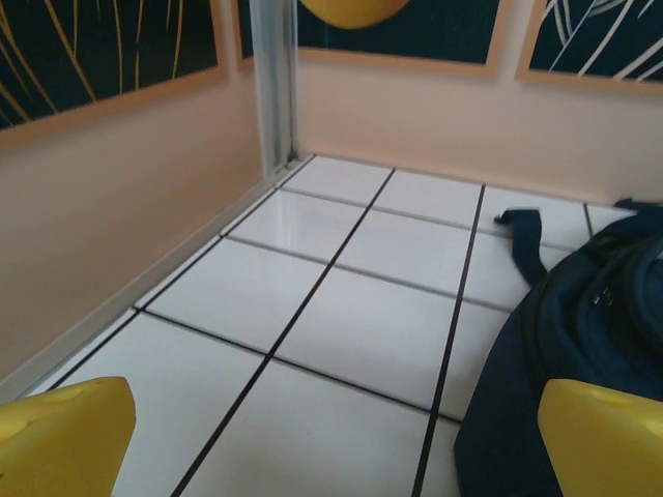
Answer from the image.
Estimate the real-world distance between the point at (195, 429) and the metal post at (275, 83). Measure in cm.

Around 40.0 centimetres.

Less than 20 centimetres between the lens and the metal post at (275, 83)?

Nope.

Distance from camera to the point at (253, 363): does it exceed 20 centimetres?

Yep.

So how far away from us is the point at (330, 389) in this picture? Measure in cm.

Around 23.0 centimetres.

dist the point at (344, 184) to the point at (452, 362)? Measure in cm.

Around 24.4 centimetres.

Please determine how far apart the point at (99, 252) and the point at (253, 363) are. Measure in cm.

Around 16.4 centimetres.

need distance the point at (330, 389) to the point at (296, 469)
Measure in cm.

Around 4.8 centimetres.

